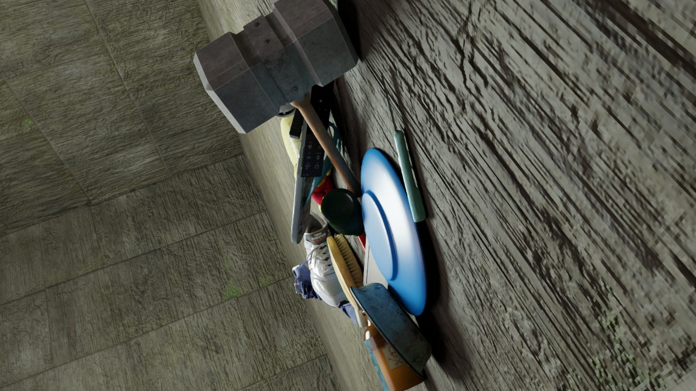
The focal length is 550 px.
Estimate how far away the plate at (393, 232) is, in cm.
71.9
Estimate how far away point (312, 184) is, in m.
0.83
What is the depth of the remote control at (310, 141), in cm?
77.6
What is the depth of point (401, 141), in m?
0.57
